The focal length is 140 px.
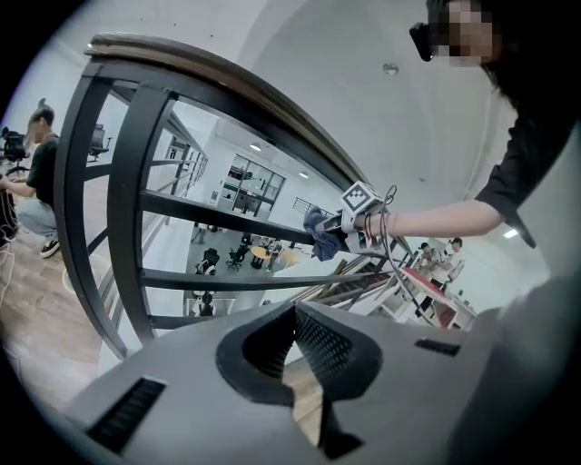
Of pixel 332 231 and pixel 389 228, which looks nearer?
pixel 389 228

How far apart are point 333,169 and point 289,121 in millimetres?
170

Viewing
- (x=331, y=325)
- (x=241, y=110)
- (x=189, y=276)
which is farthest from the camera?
(x=189, y=276)

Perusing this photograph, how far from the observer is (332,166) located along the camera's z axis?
331 millimetres

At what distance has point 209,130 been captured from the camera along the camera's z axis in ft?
10.79

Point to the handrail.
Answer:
(227, 82)

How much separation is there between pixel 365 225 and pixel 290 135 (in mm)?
255

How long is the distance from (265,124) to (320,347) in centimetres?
31.3

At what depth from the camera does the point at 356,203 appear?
29.2cm

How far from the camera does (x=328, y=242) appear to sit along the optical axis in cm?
36.9

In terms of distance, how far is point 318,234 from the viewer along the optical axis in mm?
370

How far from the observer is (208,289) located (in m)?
0.28

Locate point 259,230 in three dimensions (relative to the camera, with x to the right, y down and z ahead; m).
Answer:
(-0.077, -0.005, 0.312)

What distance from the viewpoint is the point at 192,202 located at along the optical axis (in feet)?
0.72

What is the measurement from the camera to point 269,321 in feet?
0.25

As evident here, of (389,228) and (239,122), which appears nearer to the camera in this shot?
(239,122)

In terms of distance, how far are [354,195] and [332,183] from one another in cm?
10.2

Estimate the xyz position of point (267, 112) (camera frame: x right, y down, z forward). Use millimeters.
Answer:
(-45, -217, 198)
